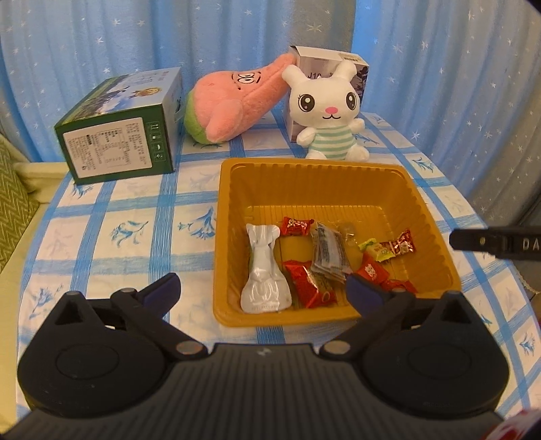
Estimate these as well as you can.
camera-to-spot at pixel 396,323 distance (centimeters):
7.1
closer: the spot at pixel 136,322 or the spot at pixel 236,87:
spot at pixel 136,322
viewer distance to the spot at pixel 224,205 (centimeters):
27.5
depth to the spot at pixel 305,334 (centimeters):
25.0
range the spot at pixel 224,205 to the spot at pixel 236,87 (centimeters):
27.0
lens-to-spot at pixel 73,169 distance (centimeters):
35.4
the spot at pixel 107,178 distance from viewpoint (centimeters):
38.8
3D dist the spot at pixel 136,322 to the spot at pixel 107,178 (centimeters):
41.2
